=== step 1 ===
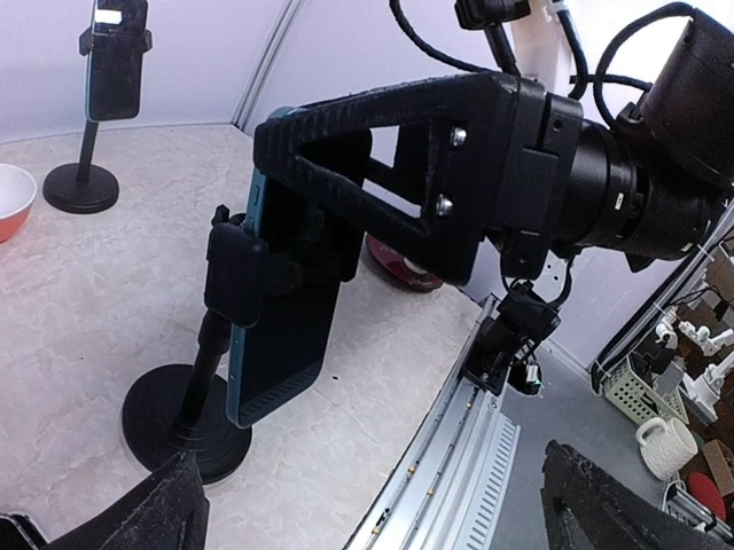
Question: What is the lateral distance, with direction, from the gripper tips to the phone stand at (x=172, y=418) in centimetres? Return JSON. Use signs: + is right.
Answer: {"right_cm": -15.9}

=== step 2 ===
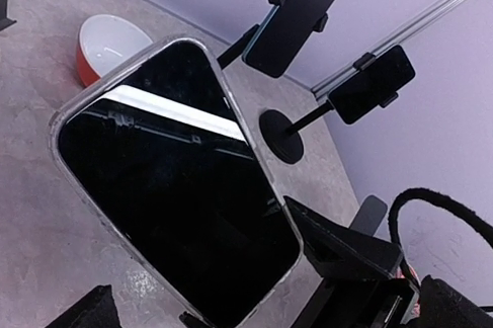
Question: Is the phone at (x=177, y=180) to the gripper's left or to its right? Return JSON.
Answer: {"result": "left"}

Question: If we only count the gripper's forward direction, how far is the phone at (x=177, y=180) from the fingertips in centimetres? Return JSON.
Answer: {"result_cm": 5.7}

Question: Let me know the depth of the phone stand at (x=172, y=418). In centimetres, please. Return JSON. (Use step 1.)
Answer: {"result_cm": 28.8}

